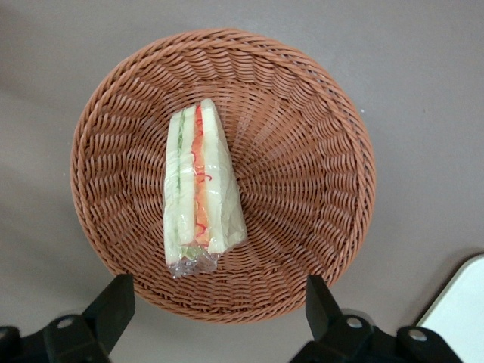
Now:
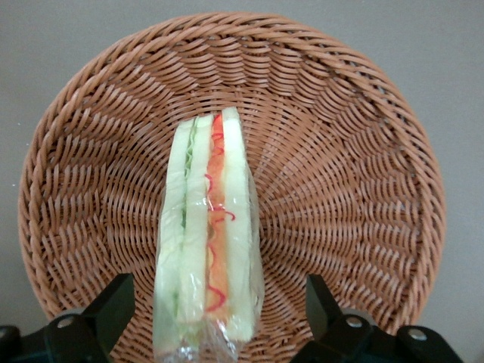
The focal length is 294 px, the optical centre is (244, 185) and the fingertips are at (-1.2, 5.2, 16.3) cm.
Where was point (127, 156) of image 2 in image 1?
[139, 144]
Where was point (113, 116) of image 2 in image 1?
[125, 116]
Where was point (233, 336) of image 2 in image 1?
[212, 251]
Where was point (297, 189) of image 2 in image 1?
[267, 154]
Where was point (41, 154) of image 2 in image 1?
[81, 150]
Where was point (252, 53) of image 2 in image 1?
[215, 56]
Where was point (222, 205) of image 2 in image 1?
[203, 171]
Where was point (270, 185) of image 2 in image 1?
[246, 153]
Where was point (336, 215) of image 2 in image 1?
[300, 171]
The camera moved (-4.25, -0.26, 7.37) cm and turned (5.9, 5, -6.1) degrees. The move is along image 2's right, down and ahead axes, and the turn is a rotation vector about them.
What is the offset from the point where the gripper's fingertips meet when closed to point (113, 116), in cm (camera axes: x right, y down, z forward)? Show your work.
Same point in image 1: (125, 116)
Lens distortion: small
Without the rotation = (125, 116) rotated by (-5.9, -5, 6.1) degrees = (104, 131)
Disparity in y = 131 - 116 = 15 px
Pixels from centre = 131 - 185 = -54 px
Depth = (focal length * move down - pixels from centre * move ahead) / disparity = (294 * (-0.26) - (-54) * 7.37) / 15 = (-76.44 - (-397.98)) / 15 = 321.54 / 15 = 21.4 cm
Right of the camera = (x - centre x) * depth / focal length = (113 - 244) * 21.4 / 294 = -9.5 cm
Down from the camera = (y - centre y) * depth / focal length = (116 - 185) * 21.4 / 294 = -5.0 cm
From the fingertips = (right, down, depth) - fingertips = (-9.5, -5.0, 21.4) - (-1.2, 5.2, 16.3) = (-8.3, -10.2, 5.1) cm
Would the fingertips close on that exact spot? no
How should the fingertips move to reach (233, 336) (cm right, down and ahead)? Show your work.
Same point in image 1: (212, 251)
Lens distortion: small
Without the rotation = (212, 251) rotated by (-5.9, -5, 6.1) degrees = (176, 279)
Disparity in x = 176 - 233 = -57 px
Pixels from centre = 176 - 244 = -68 px
Depth = (focal length * move right - pixels from centre * move ahead) / disparity = (294 * (-4.25) - (-68) * 7.37) / (-57) = (-1249.5 - (-501.16)) / (-57) = -748.34 / (-57) = 13.1 cm
Right of the camera = (x - centre x) * depth / focal length = (233 - 244) * 13.1 / 294 = -0.5 cm
Down from the camera = (y - centre y) * depth / focal length = (336 - 185) * 13.1 / 294 = 6.7 cm
From the fingertips = (right, down, depth) - fingertips = (-0.5, 6.7, 13.1) - (-1.2, 5.2, 16.3) = (0.7, 1.5, -3.2) cm
Would the fingertips close on that exact spot? maybe
